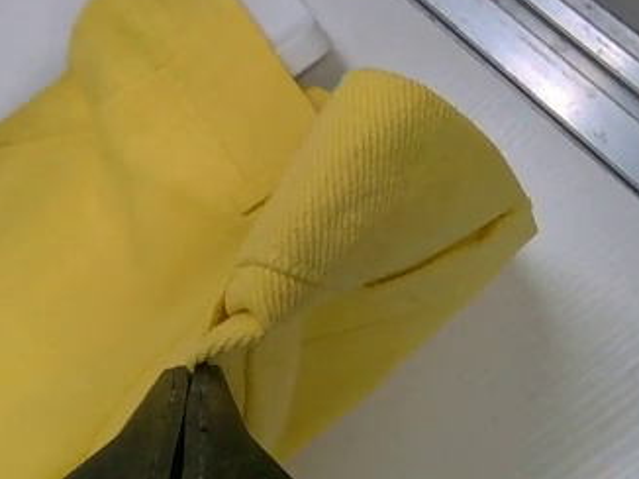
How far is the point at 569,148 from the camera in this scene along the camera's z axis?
34.4 centimetres

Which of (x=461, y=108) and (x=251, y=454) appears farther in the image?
(x=461, y=108)

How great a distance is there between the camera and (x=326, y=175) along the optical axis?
16.7 centimetres

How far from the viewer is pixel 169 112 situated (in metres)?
0.365

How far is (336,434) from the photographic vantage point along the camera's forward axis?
339mm

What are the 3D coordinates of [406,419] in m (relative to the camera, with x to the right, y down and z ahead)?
(0.036, 0.076, 0.333)

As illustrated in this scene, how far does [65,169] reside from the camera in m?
0.403

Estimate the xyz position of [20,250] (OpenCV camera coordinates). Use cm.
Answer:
(-16.0, 0.5, 39.9)

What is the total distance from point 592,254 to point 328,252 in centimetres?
20.0

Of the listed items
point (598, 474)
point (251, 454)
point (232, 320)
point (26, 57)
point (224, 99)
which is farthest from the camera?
point (26, 57)

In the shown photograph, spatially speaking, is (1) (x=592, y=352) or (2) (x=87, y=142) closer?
(1) (x=592, y=352)

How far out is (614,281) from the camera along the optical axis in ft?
1.071

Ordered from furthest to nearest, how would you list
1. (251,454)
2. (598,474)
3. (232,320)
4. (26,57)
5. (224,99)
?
1. (26,57)
2. (224,99)
3. (598,474)
4. (232,320)
5. (251,454)

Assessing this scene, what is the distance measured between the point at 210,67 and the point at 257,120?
0.040 metres

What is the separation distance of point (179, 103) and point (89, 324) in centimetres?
11.7

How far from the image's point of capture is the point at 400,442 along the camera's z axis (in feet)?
1.086

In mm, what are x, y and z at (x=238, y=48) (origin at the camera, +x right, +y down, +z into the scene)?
(-39, -89, 365)

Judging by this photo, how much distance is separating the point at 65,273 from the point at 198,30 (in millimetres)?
138

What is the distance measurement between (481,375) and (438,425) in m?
0.027

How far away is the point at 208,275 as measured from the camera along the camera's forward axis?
344 millimetres

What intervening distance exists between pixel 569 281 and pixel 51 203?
256mm

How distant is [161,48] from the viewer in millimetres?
375

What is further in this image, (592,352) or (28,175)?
(28,175)
